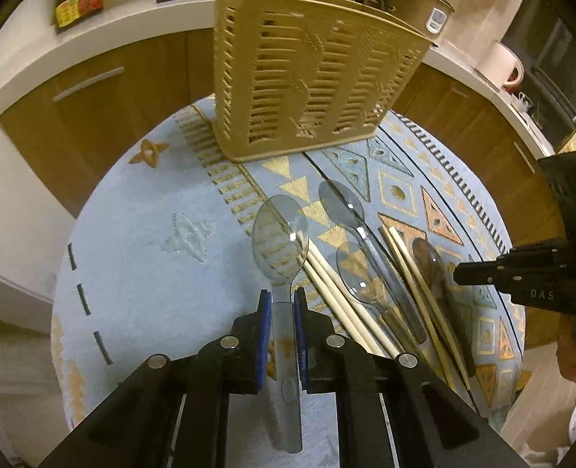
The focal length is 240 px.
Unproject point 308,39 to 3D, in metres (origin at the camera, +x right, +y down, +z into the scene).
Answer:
(0.013, -0.121, 0.109)

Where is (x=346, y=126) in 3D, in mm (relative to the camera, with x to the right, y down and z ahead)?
(60, -110, 217)

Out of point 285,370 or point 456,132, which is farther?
point 456,132

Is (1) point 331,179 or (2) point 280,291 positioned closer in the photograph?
(2) point 280,291

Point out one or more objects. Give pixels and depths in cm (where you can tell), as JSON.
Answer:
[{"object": "mug", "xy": [502, 65]}, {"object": "beige slotted utensil basket", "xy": [306, 81], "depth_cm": 14.4}, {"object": "bottle", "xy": [78, 2]}, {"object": "blue cloth", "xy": [150, 276], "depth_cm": 14.7}, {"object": "clear plastic spoon", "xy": [279, 242]}]

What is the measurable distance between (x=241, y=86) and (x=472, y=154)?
1.091 m

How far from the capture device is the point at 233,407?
0.122 meters

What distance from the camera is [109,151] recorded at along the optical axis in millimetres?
357

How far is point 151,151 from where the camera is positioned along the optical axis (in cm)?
18.9

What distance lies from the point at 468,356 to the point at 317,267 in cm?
19.7

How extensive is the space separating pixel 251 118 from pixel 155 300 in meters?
0.150

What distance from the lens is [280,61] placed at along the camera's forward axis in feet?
0.394

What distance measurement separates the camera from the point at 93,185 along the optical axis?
0.402 m

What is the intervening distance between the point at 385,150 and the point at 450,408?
267mm

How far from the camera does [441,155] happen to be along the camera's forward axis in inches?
11.21

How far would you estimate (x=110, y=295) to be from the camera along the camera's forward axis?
5.25 inches

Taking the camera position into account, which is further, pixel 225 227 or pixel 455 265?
pixel 455 265

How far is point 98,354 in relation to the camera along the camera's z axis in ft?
0.370
